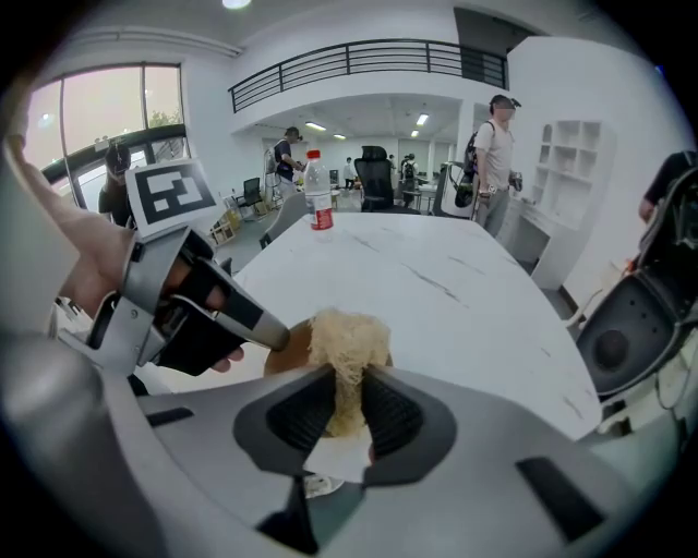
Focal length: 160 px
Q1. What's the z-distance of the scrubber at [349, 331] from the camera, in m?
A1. 0.11 meters

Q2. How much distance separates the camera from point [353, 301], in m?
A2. 0.26 meters

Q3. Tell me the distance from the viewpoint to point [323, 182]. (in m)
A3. 0.35 meters

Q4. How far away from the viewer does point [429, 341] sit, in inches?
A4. 8 inches

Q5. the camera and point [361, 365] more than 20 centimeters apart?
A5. no

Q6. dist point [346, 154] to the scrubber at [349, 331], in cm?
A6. 588 centimeters

